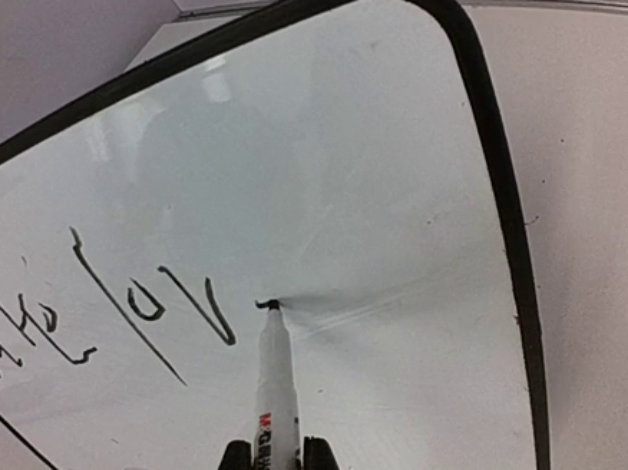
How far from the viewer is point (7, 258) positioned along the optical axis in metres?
0.159

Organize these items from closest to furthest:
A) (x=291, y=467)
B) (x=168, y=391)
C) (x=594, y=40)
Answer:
(x=291, y=467) < (x=168, y=391) < (x=594, y=40)

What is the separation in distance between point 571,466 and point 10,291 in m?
0.264

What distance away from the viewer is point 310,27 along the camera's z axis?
0.305 feet

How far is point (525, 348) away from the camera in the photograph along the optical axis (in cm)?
13.4

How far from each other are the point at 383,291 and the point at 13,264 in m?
0.133

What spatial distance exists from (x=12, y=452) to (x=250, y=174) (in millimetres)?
405

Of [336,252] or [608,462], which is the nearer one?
[336,252]

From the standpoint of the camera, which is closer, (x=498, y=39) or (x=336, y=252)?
(x=336, y=252)

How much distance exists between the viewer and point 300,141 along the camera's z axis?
110mm

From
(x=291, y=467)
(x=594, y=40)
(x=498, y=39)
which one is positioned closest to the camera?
(x=291, y=467)

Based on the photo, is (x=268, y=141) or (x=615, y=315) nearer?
(x=268, y=141)

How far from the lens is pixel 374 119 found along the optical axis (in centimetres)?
10.3

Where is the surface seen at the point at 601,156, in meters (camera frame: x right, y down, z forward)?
(0.184, -0.047, 0.276)

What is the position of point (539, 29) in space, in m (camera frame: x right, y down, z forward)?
(0.188, -0.165, 0.353)

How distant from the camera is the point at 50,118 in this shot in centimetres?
11.9

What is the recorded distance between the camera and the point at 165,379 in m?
0.180

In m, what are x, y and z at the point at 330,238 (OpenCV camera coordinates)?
(0.004, 0.001, 0.125)

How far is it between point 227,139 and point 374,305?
0.198 ft

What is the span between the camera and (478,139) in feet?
0.330

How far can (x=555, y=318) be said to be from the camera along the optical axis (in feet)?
0.798

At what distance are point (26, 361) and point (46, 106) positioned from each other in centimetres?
50.4
